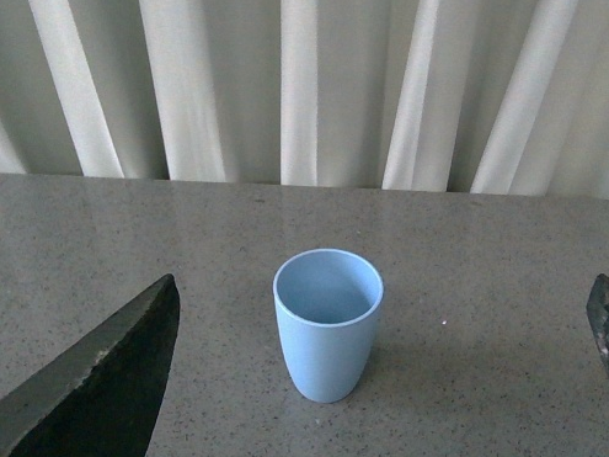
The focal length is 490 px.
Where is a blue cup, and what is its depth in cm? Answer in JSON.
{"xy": [326, 287], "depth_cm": 39.7}
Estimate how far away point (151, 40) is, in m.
0.55
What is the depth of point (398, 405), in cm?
38.6
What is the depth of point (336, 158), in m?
0.64
